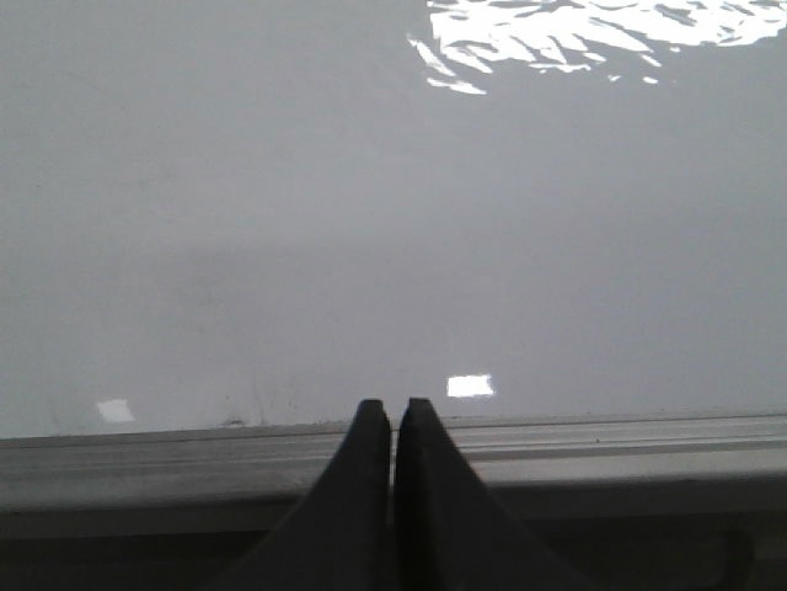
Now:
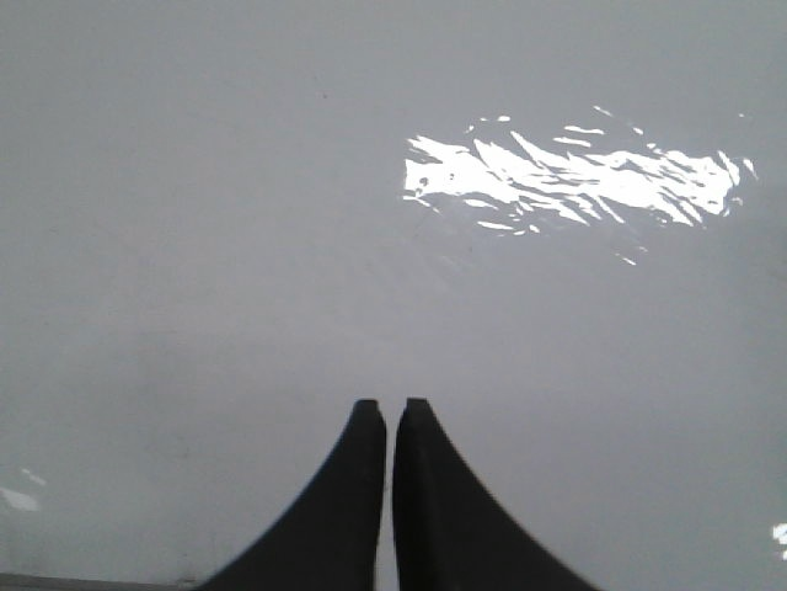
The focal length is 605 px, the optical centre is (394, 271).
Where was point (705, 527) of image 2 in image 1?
out of view
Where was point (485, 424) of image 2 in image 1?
[531, 228]
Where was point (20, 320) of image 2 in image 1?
[11, 183]
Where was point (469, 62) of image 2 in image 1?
out of view
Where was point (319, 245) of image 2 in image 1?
[317, 53]
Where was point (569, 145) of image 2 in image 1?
out of view
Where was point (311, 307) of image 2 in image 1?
[320, 126]
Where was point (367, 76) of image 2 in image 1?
out of view
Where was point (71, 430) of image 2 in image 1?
[89, 289]
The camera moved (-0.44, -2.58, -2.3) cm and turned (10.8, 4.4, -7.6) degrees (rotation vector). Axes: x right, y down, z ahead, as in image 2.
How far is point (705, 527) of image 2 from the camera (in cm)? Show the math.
Same point in image 1: out of view, so can't triangulate
Estimated depth: about 20.0 cm
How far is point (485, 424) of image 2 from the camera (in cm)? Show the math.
Same point in image 1: (531, 228)
Lens distortion: small
Corrected for the turn = (531, 228) rotated by (-10.8, -4.4, 7.6) degrees = (481, 357)
Disparity in y = 357 - 424 = -67 px
Pixels from centre = 357 - 271 = 86 px
Depth = (focal length * move down - pixels from centre * move ahead) / disparity = (605 * (-2.58) - 86 * (-2.3)) / (-67) = (-1560.9 - (-197.8)) / (-67) = -1363.1 / (-67) = 20.3 cm
